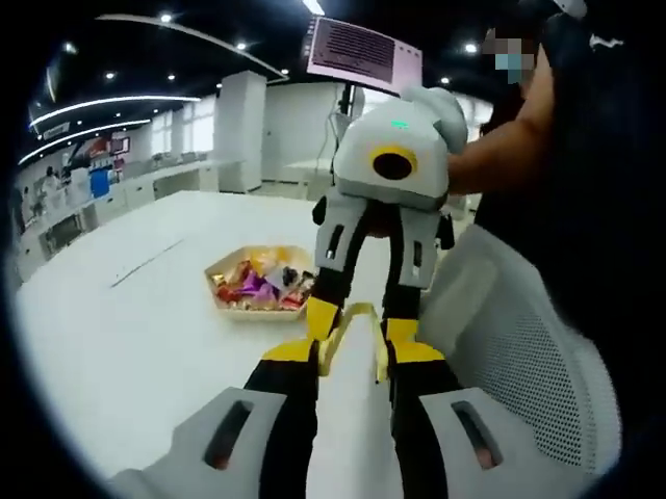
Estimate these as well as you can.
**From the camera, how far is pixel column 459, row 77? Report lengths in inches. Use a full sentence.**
Pixel column 459, row 77 has a depth from the camera of 114.7 inches.

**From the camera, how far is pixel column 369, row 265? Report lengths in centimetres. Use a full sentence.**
The distance from the camera to pixel column 369, row 265 is 46.7 centimetres.

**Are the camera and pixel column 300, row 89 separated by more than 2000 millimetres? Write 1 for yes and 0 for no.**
1

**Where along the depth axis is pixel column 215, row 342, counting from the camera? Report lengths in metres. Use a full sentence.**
The estimated depth of pixel column 215, row 342 from the camera is 0.233 metres.

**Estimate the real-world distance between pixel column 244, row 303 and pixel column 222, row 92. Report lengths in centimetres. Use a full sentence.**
Taking depth into account, pixel column 244, row 303 and pixel column 222, row 92 are 491.9 centimetres apart.

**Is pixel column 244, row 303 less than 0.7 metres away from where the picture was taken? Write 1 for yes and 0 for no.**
1

